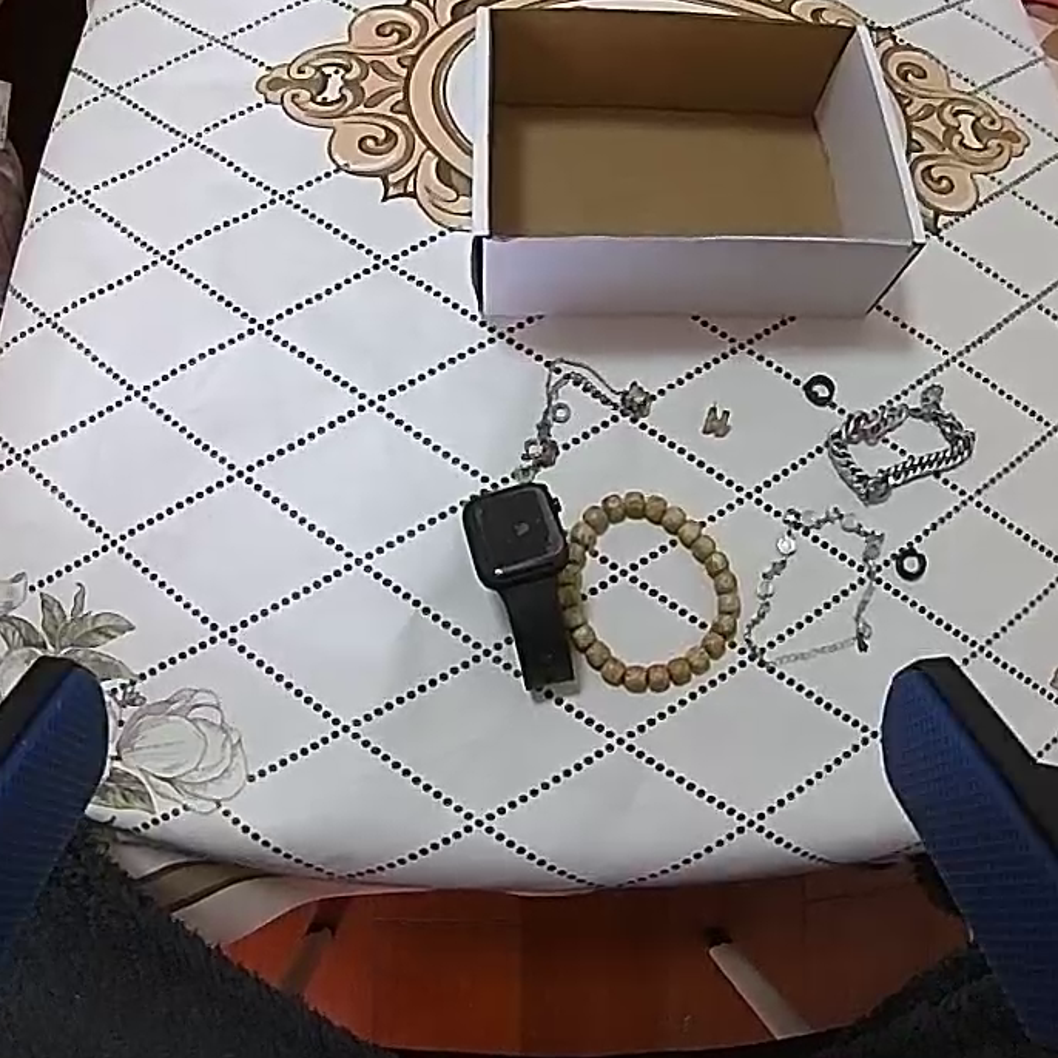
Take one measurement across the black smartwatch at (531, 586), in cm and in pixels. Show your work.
Physical size ≈ 7.8 cm
Edges: (502, 487), (561, 685)
Size in pixels = √((561 - 502)² + (685 - 487)²) = 207 px
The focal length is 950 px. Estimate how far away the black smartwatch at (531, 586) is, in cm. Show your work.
Depth = focal length · physical size / size in pixels = 950 · 7.8 / 207 = 35.8 cm
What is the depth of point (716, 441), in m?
0.393
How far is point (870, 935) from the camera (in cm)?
68.8
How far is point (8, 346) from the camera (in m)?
0.407
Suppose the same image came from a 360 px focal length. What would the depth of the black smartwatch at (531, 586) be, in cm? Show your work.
Depth = focal length · physical size / size in pixels = 360 · 7.8 / 207 = 13.6 cm
